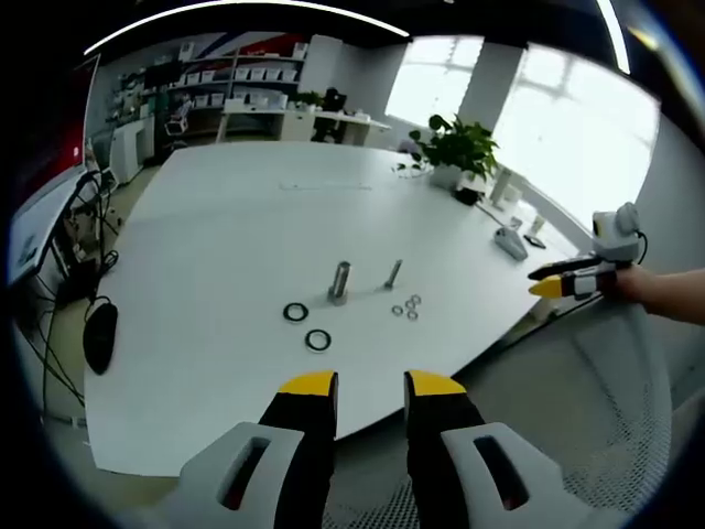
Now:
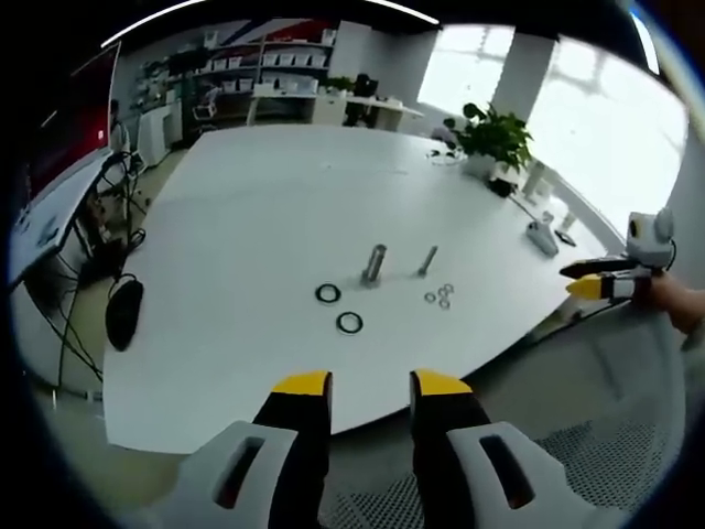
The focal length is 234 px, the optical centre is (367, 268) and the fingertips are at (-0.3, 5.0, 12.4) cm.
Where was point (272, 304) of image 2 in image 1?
[242, 325]
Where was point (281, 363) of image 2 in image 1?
[254, 383]
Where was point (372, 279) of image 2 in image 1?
[339, 295]
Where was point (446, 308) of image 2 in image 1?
[414, 319]
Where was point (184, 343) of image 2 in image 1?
[160, 365]
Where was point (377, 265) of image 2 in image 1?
[342, 281]
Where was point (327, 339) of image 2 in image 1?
[297, 358]
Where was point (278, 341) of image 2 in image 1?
[249, 361]
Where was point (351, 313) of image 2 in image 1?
[319, 330]
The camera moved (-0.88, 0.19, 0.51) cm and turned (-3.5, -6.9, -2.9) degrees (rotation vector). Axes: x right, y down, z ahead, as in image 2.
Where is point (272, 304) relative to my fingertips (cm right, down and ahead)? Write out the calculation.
In image 1: (242, 325)
Lens distortion: too large to triangulate
Depth ≈ 28.9 cm
Right of the camera ≈ -12.6 cm
Down from the camera ≈ 4.7 cm
From the fingertips = (right, down, depth) - fingertips = (-12.6, 4.7, 28.9) - (-0.3, 5.0, 12.4) = (-12.3, -0.3, 16.5) cm
If I closed now, would that point be between the fingertips? no
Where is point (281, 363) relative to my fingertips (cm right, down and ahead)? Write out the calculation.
In image 1: (254, 383)
Lens distortion: too large to triangulate
Depth ≈ 23.9 cm
Right of the camera ≈ -9.9 cm
Down from the camera ≈ 10.8 cm
From the fingertips = (right, down, depth) - fingertips = (-9.9, 10.8, 23.9) - (-0.3, 5.0, 12.4) = (-9.6, 5.8, 11.5) cm
If I closed now, would that point be between the fingertips? no
